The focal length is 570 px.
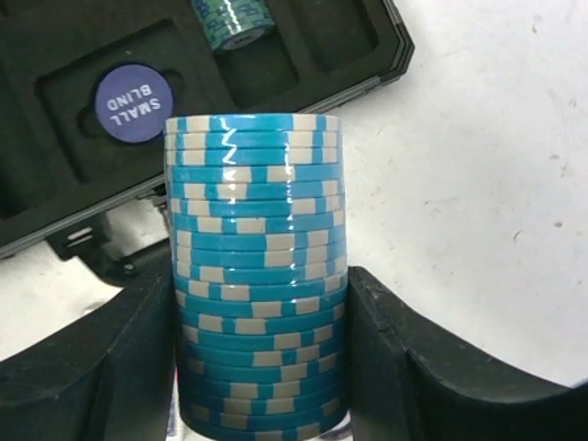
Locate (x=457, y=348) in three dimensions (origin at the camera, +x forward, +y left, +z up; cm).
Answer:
(9.2, -2.6, -2.0)

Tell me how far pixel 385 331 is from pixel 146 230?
30.7cm

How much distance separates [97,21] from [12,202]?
0.403 ft

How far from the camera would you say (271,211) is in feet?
0.366

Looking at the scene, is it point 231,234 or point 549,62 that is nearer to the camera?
point 231,234

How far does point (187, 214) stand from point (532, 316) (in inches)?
13.57

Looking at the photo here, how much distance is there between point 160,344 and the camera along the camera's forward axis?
4.64 inches

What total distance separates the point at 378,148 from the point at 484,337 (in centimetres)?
15.0

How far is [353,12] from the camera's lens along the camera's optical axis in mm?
340

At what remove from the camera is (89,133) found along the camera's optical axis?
345mm

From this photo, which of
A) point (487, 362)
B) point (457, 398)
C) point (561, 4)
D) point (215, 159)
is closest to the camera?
point (457, 398)

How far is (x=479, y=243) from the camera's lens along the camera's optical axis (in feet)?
1.292

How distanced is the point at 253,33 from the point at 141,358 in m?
0.256

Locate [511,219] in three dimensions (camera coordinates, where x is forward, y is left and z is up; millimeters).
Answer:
(393, -147, 1)

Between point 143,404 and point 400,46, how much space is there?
10.94 inches

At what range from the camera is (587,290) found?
1.307 ft

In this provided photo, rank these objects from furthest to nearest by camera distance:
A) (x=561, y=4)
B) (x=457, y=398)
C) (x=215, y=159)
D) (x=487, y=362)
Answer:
(x=561, y=4), (x=215, y=159), (x=487, y=362), (x=457, y=398)

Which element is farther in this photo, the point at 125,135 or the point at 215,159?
the point at 125,135

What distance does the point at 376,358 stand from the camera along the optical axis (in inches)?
4.05

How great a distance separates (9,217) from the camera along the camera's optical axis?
0.338 m

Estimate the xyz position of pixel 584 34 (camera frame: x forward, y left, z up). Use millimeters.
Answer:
(384, -194, 124)

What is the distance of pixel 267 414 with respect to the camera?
0.117 meters

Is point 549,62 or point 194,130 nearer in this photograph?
point 194,130
